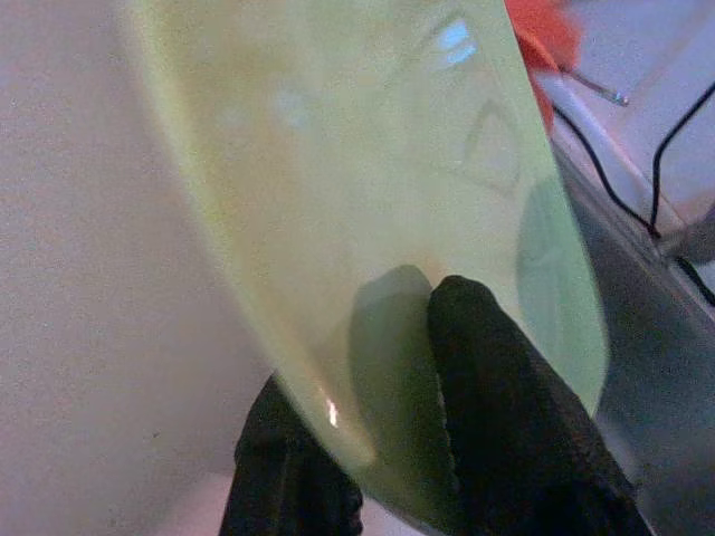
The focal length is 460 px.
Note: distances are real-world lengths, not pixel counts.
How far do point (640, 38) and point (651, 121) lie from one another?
0.09 meters

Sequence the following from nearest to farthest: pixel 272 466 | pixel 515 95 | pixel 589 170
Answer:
1. pixel 272 466
2. pixel 515 95
3. pixel 589 170

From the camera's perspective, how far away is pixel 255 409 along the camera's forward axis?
0.225 ft

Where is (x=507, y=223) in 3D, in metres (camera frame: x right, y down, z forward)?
(0.057, -0.017, 0.174)

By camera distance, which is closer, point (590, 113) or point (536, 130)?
point (536, 130)

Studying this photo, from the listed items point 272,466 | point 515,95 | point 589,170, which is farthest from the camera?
point 589,170

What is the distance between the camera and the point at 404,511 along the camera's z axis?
0.07 meters

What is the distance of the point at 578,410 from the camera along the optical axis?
0.06m

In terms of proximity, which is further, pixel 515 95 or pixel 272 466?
pixel 515 95

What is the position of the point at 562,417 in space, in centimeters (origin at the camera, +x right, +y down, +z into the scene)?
(2.7, 2.0, 6.0)

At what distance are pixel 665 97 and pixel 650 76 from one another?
0.03 meters

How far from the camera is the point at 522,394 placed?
63mm

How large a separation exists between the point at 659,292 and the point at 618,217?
0.10 m

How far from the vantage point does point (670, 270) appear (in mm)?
458

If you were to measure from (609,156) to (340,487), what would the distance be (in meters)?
0.51

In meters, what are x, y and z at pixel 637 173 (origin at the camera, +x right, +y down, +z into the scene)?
(0.297, -0.102, 0.482)

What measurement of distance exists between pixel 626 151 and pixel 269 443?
52.8 cm

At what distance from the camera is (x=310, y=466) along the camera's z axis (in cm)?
6.3

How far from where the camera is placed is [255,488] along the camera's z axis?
0.197 feet

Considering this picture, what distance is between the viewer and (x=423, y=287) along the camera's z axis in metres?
0.10

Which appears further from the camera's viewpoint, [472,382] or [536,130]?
[536,130]

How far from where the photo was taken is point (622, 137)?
0.47m
